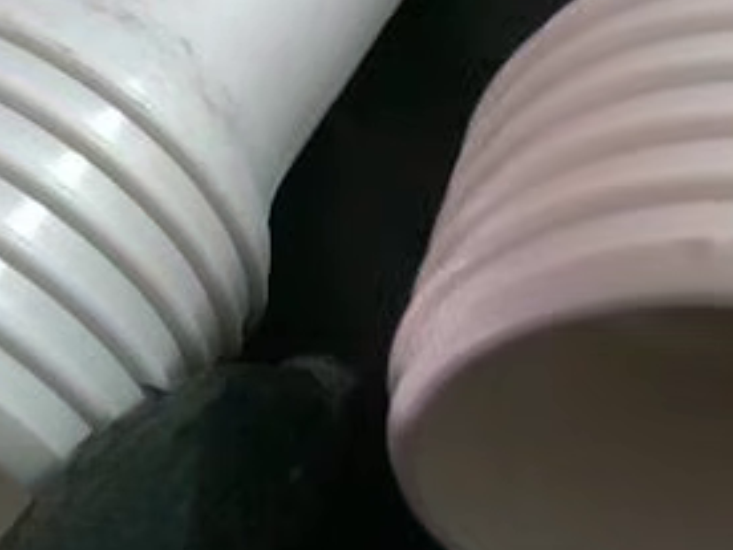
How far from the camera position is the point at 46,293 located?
0.248 feet

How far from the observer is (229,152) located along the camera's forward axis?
0.086m

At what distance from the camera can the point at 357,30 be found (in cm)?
11.1

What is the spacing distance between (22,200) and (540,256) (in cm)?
3.6

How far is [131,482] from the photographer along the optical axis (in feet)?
0.228

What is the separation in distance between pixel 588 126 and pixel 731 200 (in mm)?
12

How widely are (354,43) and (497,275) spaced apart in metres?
0.054

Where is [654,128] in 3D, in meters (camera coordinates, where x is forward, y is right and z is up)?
(0.061, 0.017, 0.009)

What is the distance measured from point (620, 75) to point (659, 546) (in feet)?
0.119

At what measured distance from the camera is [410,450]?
0.244 feet

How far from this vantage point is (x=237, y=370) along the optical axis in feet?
0.258

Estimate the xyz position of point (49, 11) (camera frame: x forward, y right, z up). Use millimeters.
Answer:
(81, -22, 19)

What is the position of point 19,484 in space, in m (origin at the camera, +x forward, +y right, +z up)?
(0.075, -0.023, -0.014)

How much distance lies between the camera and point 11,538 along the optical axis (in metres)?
0.069

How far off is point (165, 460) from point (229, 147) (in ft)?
0.088

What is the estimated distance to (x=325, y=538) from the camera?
8.7 centimetres

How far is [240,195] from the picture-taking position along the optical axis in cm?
8.6
